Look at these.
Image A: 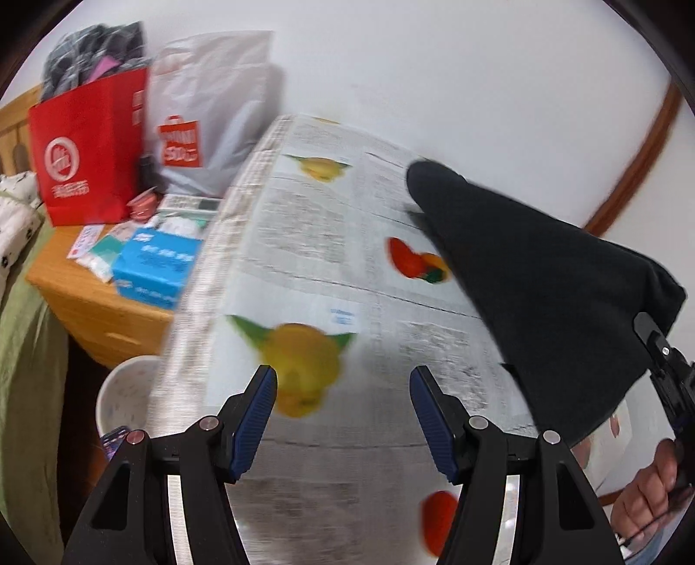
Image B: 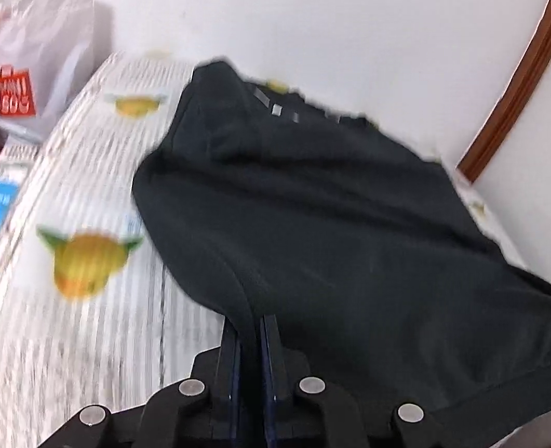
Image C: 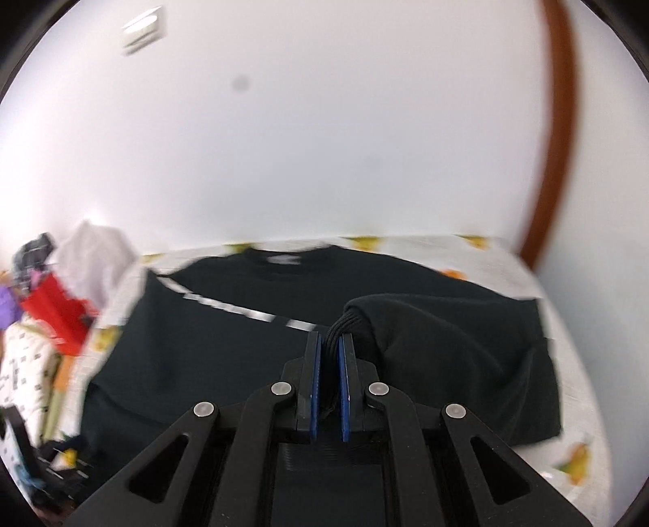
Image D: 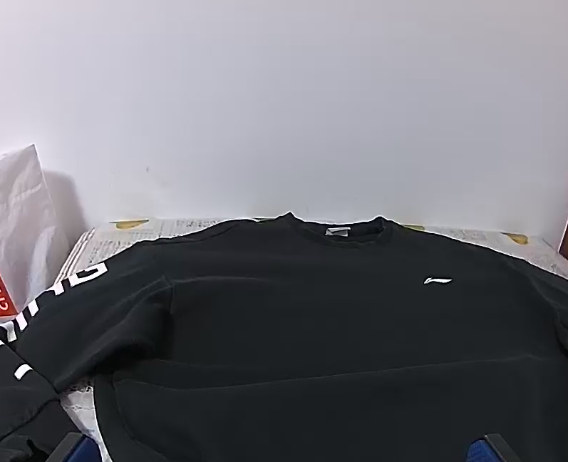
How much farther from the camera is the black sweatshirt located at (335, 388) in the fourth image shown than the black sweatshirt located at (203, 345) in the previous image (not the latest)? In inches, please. 2.7
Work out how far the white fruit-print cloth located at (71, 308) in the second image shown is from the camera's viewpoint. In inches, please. 6.4
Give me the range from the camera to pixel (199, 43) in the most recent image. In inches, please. 24.8
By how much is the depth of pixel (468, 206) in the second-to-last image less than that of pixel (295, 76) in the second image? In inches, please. 6.8
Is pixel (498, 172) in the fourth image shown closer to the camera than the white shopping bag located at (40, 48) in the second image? Nope.
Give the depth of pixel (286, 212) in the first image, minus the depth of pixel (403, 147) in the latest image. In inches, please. -19.9
